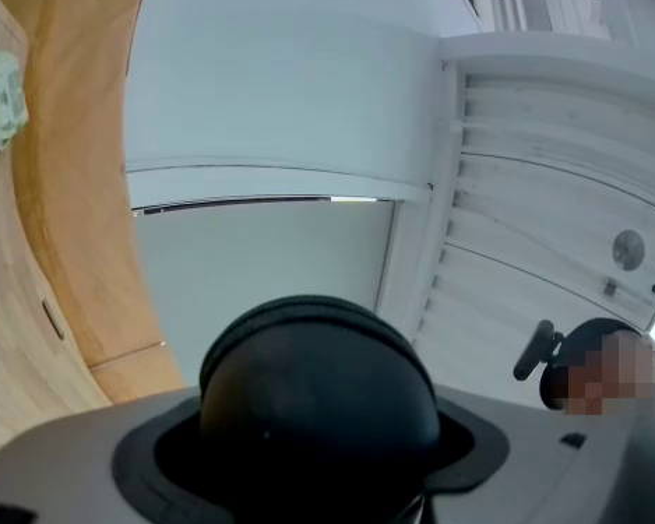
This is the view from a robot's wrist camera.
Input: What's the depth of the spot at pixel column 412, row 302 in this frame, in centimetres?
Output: Somewhere near 177 cm.
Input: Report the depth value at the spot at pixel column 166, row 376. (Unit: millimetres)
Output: Roughly 585 mm.
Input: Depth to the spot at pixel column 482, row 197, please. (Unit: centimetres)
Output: Maybe 136 cm.
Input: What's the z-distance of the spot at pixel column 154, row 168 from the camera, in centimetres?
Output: I'd estimate 44 cm.
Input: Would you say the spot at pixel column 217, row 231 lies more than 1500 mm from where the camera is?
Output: No
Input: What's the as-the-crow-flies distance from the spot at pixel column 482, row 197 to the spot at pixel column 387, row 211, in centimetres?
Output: I get 74 cm.
